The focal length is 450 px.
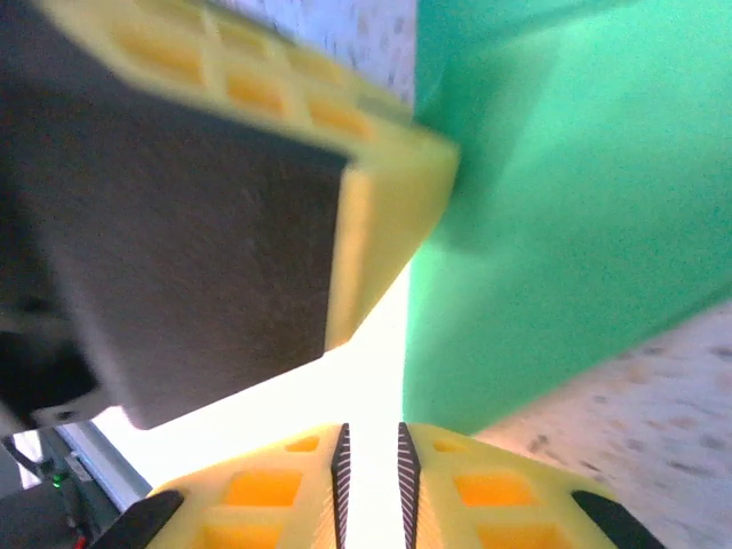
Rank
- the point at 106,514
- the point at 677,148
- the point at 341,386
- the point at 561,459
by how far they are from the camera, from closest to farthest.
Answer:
the point at 677,148 → the point at 561,459 → the point at 341,386 → the point at 106,514

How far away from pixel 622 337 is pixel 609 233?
1.7 cm

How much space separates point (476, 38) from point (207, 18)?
1.82 inches

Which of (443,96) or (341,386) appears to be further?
(341,386)

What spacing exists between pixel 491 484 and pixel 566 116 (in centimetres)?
6.0

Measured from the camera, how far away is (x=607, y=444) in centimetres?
7.7

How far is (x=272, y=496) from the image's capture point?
7.1cm

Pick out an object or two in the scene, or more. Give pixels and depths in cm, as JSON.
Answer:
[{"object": "sheet", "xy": [572, 206], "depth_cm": 7.4}]

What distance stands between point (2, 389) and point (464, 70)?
0.304 ft

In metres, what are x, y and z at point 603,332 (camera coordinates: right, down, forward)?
(0.040, 0.009, 0.075)

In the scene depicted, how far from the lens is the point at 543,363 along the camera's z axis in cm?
8.3

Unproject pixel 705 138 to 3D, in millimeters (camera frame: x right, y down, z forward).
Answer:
(46, -19, 61)

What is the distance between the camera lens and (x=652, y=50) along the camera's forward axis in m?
0.063

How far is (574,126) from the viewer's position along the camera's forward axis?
0.236ft

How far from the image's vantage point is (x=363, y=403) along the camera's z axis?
0.118 meters

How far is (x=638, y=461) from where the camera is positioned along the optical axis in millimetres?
74

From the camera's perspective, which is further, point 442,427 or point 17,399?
point 442,427

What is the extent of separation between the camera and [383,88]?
97 mm
